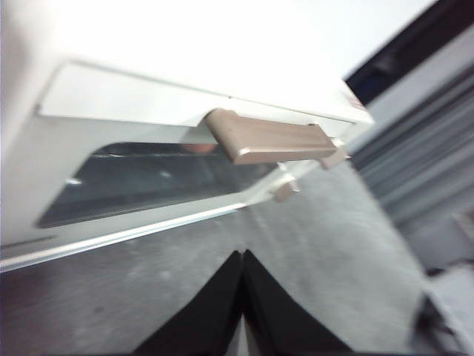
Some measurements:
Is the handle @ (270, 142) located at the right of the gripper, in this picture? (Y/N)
Y.
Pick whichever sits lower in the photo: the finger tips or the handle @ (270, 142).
The finger tips.
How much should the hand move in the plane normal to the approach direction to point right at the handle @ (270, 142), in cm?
1.4 cm to the right, then 2.6 cm up.
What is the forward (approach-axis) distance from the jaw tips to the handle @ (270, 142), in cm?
About 7.0 cm.
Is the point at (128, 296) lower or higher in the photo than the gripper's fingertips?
Lower.
